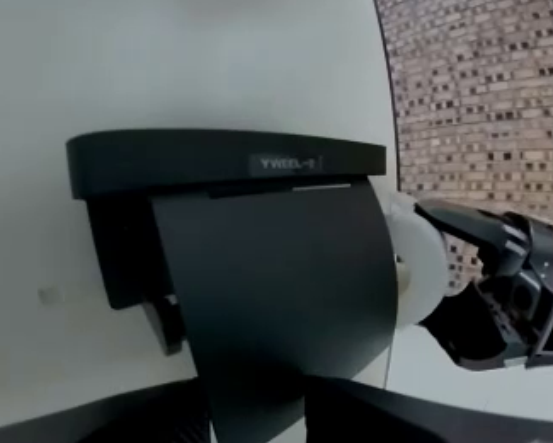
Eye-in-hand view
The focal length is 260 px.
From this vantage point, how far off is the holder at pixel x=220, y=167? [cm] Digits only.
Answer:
9.3
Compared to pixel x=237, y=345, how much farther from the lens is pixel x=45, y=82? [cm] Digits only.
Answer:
4.1
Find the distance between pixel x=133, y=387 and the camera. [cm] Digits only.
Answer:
16.5
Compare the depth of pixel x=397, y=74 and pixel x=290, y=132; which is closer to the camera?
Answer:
pixel x=290, y=132
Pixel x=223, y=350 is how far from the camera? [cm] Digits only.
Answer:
8.2
